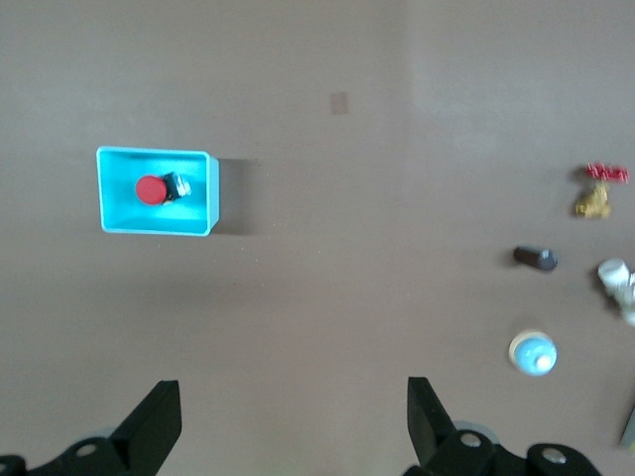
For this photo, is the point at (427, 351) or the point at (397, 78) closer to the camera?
Pretty sure it's the point at (397, 78).
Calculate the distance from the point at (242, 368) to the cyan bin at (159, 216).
~0.271 metres
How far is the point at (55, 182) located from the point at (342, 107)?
I'd say 0.435 metres.
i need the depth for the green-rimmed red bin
This photo doesn't show any green-rimmed red bin.
